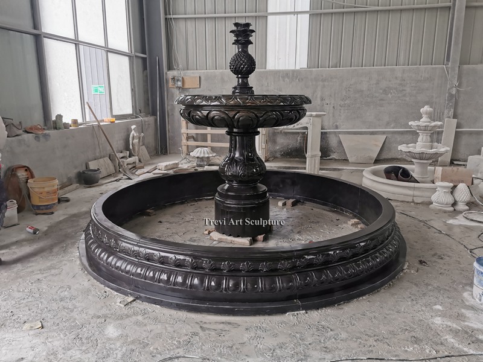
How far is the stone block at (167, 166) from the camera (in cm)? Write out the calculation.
Endpoints: (156, 167), (179, 164)
Physical size ≈ 43.1 cm
Size in pixels = √((179 - 156)² + (167 - 164)²) = 23 px
Focal length ≈ 380 px
Depth = focal length × physical size / size in pixels = 380 × 43.1 / 23 = 712.1 cm
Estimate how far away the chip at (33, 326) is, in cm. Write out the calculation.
Endpoints: (22, 327), (42, 326)
Physical size ≈ 12.1 cm
Size in pixels = √((42 - 22)² + (327 - 326)²) = 20 px
Depth = focal length × physical size / size in pixels = 380 × 12.1 / 20 = 229.9 cm
